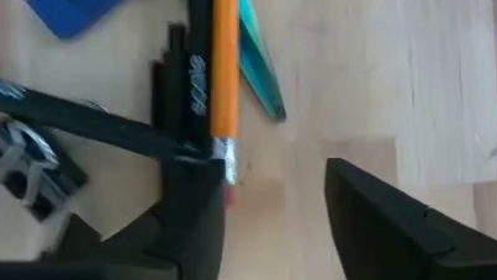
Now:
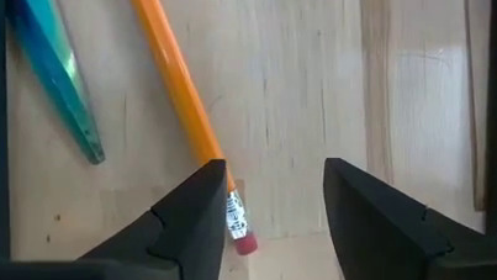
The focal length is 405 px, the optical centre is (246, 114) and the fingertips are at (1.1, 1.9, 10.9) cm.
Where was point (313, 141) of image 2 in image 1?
[452, 104]
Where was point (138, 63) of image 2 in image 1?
[308, 42]
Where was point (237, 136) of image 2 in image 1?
[388, 100]
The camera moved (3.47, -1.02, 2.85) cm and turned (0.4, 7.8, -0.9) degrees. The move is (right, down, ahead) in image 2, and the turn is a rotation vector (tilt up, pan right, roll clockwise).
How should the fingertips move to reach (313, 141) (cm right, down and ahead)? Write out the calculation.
In image 1: (452, 104)
Lens distortion: small
Without the rotation = (452, 104) rotated by (-0.4, -7.8, 0.9) degrees = (387, 110)
Shift in x = 387 - 313 = 74 px
Pixels from centre = 387 - 246 = 141 px
Depth = (focal length × move right - pixels from centre × move ahead) / shift = (405 × 3.47 - 141 × 2.85) / 74 = (1405.35 - 401.85) / 74 = 1003.5 / 74 = 13.6 cm
Right of the camera = (x - centre x) × depth / focal length = (313 - 246) × 13.6 / 405 = 2.2 cm
Down from the camera = (y - centre y) × depth / focal length = (141 - 114) × 13.6 / 405 = 0.9 cm
From the fingertips = (right, down, depth) - fingertips = (2.2, 0.9, 13.6) - (1.1, 1.9, 10.9) = (1.1, -1.0, 2.7) cm
Between the fingers? no
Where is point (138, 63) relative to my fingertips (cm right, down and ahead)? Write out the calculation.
In image 1: (308, 42)
Lens distortion: small
Without the rotation = (308, 42) rotated by (-0.4, -7.8, 0.9) degrees = (253, 46)
Shift in x = 253 - 138 = 115 px
Pixels from centre = 253 - 246 = 7 px
Depth = (focal length × move right - pixels from centre × move ahead) / shift = (405 × 3.47 - 7 × 2.85) / 115 = (1405.35 - 19.95) / 115 = 1385.4 / 115 = 12.0 cm
Right of the camera = (x - centre x) × depth / focal length = (138 - 246) × 12.0 / 405 = -3.2 cm
Down from the camera = (y - centre y) × depth / focal length = (63 - 114) × 12.0 / 405 = -1.5 cm
From the fingertips = (right, down, depth) - fingertips = (-3.2, -1.5, 12.0) - (1.1, 1.9, 10.9) = (-4.3, -3.4, 1.1) cm
Between the fingers? no
